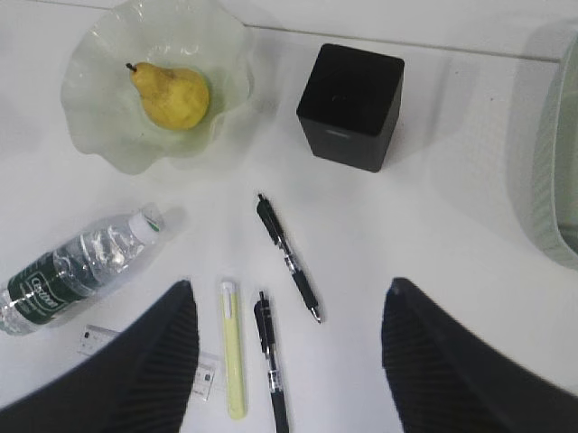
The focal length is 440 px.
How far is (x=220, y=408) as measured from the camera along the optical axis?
430mm

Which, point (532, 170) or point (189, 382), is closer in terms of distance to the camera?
point (189, 382)

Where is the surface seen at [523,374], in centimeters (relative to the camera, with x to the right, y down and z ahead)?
(3.9, 2.9, 7.5)

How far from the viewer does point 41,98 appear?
57.8 centimetres

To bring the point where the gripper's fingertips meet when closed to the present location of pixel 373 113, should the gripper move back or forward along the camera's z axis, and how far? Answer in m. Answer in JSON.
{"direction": "forward", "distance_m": 0.248}

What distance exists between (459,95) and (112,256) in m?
0.399

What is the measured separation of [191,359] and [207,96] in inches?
16.41

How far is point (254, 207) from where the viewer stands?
0.477 meters

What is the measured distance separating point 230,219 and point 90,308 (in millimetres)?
181

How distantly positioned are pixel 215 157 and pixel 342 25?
210 mm

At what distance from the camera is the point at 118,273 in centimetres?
48.3

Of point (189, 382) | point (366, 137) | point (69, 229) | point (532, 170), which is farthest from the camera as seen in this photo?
point (69, 229)

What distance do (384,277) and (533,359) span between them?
0.141 meters

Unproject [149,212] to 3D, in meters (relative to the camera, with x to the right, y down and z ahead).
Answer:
(-0.160, 0.015, 0.503)

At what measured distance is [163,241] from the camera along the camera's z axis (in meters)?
0.490

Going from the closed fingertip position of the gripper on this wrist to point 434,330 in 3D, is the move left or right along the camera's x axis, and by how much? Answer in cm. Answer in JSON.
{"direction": "right", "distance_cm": 3.0}

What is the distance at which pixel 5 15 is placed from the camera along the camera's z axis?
2.067ft

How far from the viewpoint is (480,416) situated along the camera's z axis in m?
0.064

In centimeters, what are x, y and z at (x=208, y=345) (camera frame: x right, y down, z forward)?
(-8.3, 14.7, 44.9)

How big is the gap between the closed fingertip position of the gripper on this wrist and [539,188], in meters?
0.322

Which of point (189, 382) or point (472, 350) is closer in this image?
point (472, 350)

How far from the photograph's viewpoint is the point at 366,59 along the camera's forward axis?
384 mm

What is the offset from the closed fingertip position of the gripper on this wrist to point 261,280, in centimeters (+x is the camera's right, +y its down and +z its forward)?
(-2.9, 5.9, 33.3)

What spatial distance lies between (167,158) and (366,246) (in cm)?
24.9

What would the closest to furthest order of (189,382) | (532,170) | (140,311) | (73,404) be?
1. (73,404)
2. (189,382)
3. (532,170)
4. (140,311)

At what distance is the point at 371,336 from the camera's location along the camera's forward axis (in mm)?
418

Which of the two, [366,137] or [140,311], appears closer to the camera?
[366,137]
